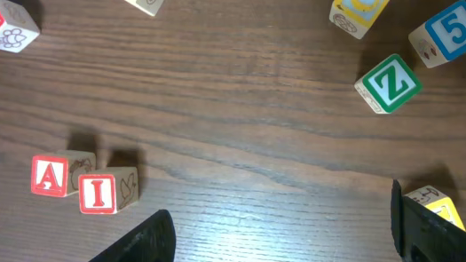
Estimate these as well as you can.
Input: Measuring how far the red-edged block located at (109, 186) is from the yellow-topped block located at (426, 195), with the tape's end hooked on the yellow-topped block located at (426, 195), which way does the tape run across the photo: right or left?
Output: left
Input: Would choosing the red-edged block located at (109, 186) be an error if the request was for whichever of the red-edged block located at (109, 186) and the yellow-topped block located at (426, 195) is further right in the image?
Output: yes
